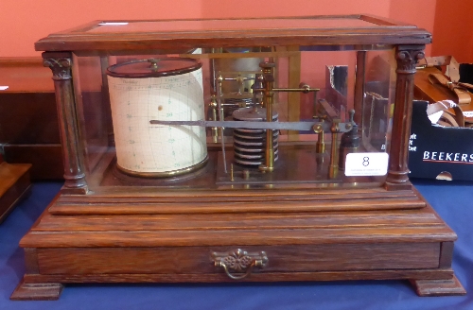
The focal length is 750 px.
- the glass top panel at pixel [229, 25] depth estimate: 672 millimeters.
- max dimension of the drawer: 331 millimeters.
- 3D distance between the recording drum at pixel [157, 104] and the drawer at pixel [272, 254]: 166 millimeters.
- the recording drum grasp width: 82 millimeters.
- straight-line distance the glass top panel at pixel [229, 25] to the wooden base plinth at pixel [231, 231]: 185 millimeters.
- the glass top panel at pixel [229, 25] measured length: 266 millimeters.
